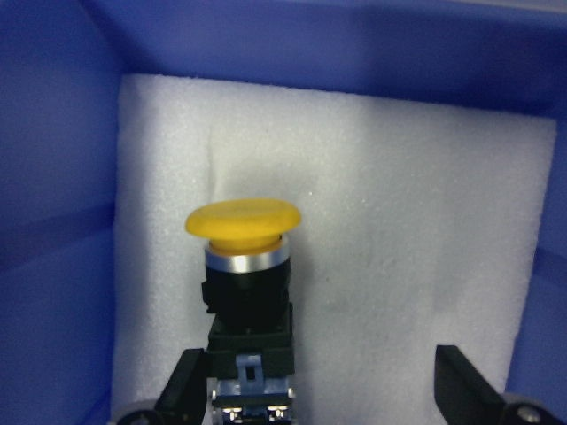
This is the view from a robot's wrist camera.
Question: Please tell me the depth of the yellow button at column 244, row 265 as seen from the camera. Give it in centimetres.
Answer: 13.1

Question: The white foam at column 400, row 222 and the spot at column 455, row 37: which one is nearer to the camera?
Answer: spot at column 455, row 37

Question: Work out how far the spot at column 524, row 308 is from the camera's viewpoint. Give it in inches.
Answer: 6.6

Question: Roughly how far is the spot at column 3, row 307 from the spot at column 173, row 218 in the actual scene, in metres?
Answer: 0.067

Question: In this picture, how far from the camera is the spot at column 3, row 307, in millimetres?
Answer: 113

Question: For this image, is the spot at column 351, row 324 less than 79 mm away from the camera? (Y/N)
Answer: N.

